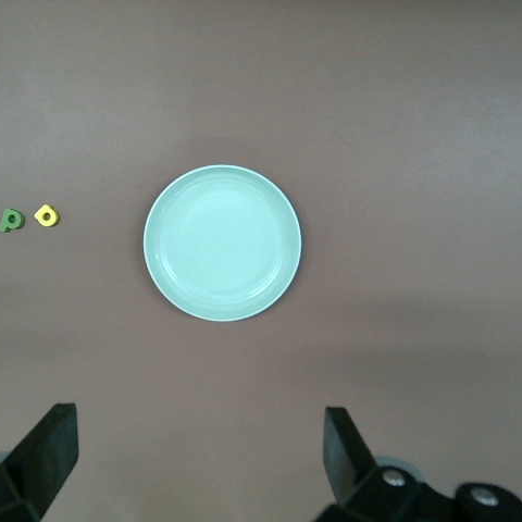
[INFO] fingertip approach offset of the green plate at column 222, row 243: 39.6cm
